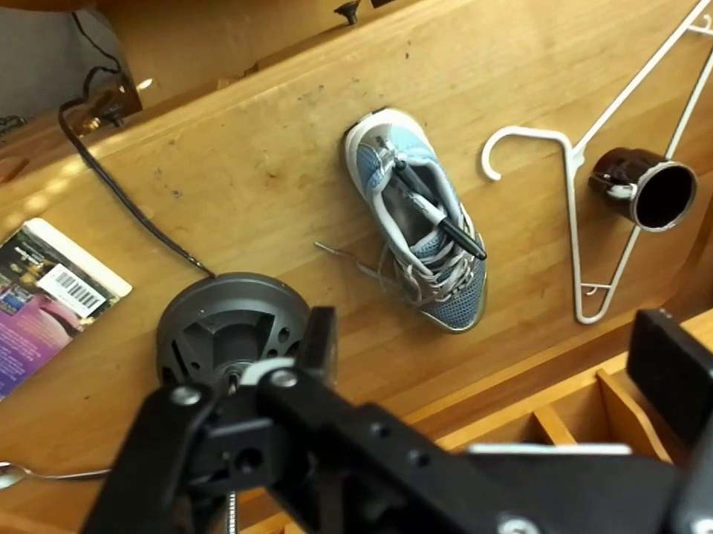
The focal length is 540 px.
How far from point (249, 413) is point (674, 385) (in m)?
0.10

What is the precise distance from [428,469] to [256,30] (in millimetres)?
831

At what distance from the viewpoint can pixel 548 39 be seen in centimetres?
53.1

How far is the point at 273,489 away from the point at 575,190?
58.4 cm

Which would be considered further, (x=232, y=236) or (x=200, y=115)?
(x=232, y=236)

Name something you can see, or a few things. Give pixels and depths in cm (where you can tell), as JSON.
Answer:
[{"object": "desk", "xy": [255, 201], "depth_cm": 54.9}, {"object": "hanger", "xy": [575, 159]}, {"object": "book", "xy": [18, 311], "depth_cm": 52.1}, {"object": "mug", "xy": [642, 185], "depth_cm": 53.1}]

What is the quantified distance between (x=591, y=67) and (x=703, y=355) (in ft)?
1.67

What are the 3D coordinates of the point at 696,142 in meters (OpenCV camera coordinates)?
(0.394, -0.145, 0.619)

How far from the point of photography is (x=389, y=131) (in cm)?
47.9

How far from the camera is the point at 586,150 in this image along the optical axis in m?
0.59

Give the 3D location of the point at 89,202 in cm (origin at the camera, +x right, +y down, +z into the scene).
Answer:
(-24.8, -6.0, 51.8)

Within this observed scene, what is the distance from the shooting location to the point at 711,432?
8.9 cm

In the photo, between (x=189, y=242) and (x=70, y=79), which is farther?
(x=70, y=79)

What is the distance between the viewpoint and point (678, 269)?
2.318 feet

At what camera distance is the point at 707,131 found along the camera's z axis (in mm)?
615

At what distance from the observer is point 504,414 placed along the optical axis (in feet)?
1.81

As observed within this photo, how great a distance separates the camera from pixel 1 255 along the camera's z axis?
498 mm
